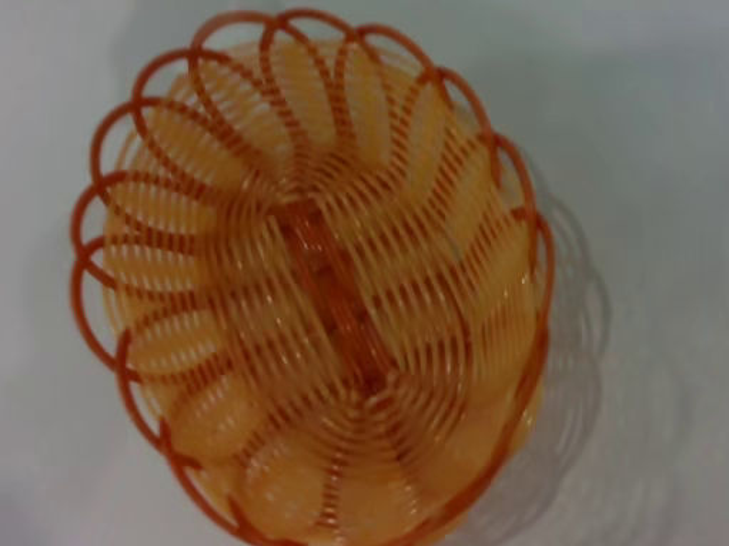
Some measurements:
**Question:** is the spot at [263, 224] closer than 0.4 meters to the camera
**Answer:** Yep

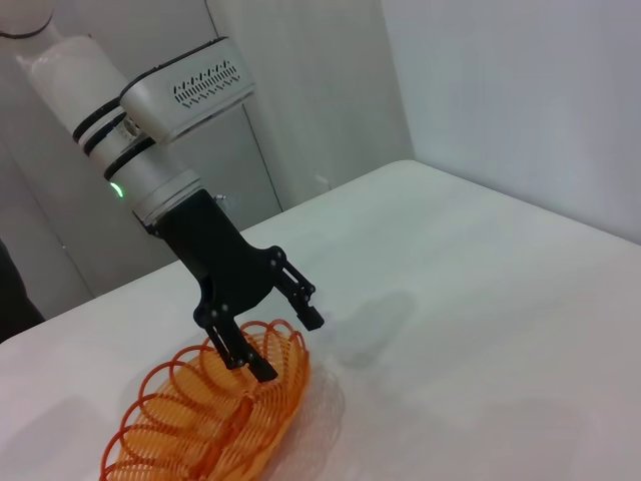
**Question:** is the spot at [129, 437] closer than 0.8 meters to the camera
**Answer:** Yep

